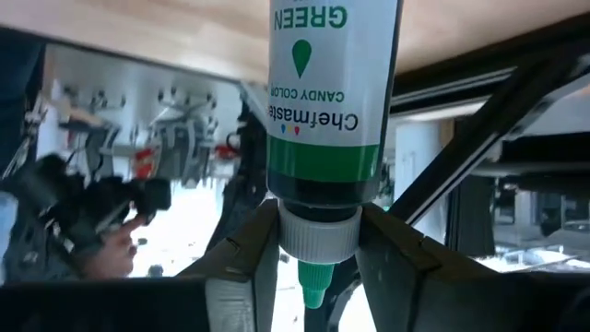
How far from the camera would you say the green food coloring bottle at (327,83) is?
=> Depth: 2.9 inches.
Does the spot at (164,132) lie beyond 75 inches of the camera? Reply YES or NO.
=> YES
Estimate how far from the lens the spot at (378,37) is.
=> Roughly 2.9 inches.
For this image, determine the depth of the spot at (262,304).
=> 2.8 inches.
